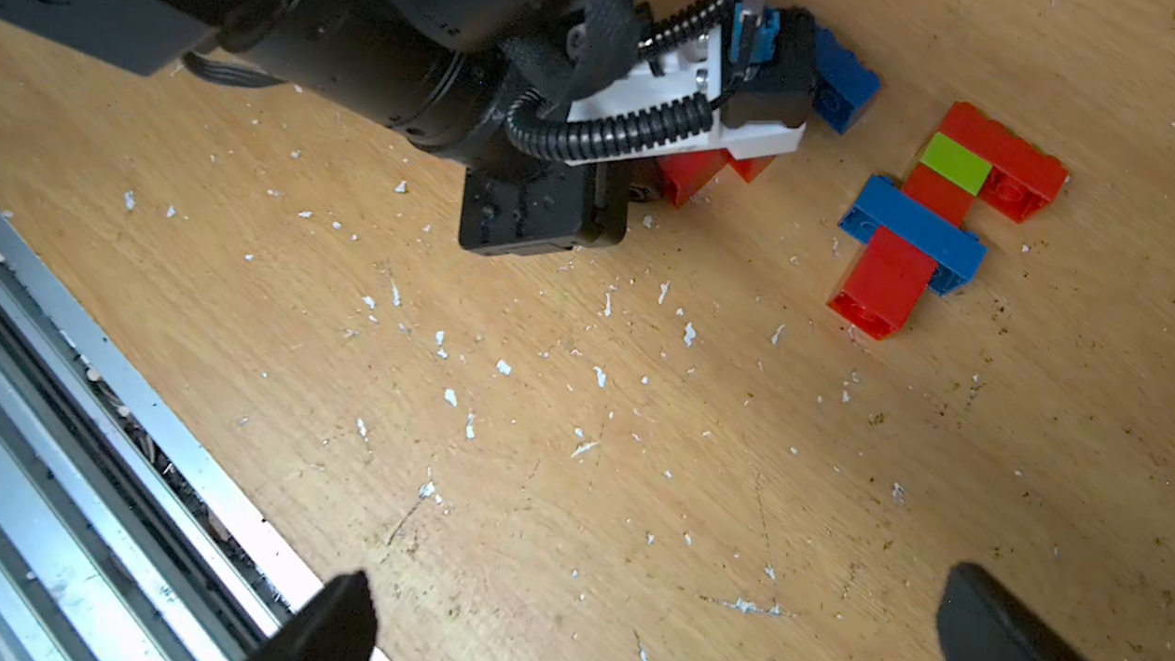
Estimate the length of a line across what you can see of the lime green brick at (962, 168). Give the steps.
Real span ≈ 3.2 cm
Opposite edges: (927, 145), (984, 182)
Span in pixels = √((984 - 927)² + (182 - 145)²) = 68 px
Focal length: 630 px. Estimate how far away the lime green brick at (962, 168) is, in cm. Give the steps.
Depth = focal length · real span / span in pixels = 630 · 3.2 / 68 = 29.6 cm
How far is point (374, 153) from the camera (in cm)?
35.4
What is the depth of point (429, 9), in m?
0.150
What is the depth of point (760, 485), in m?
0.302
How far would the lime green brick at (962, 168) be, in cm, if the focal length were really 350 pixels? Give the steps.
Depth = focal length · real span / span in pixels = 350 · 3.2 / 68 = 16.5 cm
